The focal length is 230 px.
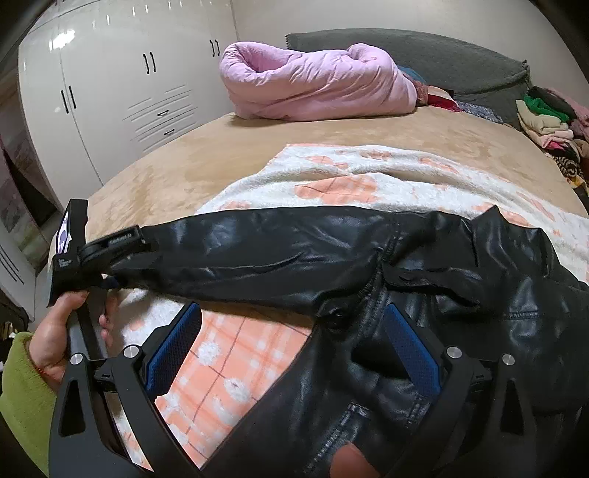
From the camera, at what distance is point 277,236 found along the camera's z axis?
0.932 ft

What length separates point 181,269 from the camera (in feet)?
0.83

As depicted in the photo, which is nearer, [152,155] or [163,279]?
[163,279]

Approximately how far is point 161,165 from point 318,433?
2.761 ft

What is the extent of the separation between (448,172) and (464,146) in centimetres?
36.2

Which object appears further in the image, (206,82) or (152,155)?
(206,82)

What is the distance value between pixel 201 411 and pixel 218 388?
3.0cm

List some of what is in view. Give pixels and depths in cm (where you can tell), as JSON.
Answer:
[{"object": "pink duvet", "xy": [317, 88], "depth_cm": 69.1}, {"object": "white wardrobe", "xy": [110, 92]}, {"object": "sleeve", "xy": [258, 254], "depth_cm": 26.5}, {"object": "peach-and-white blanket", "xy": [350, 177], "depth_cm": 37.6}]

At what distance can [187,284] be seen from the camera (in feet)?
0.81

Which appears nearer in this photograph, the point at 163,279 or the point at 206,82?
the point at 163,279

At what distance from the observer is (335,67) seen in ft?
2.08

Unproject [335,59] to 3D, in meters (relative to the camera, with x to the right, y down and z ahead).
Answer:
(0.157, -0.690, 0.641)

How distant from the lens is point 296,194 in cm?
37.3

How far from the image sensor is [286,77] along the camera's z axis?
26.02 inches

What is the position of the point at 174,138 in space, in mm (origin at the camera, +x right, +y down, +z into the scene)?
(-1120, -971, 1754)

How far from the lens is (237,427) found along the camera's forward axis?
0.428ft

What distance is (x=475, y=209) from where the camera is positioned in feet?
0.97

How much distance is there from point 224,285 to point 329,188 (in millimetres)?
236
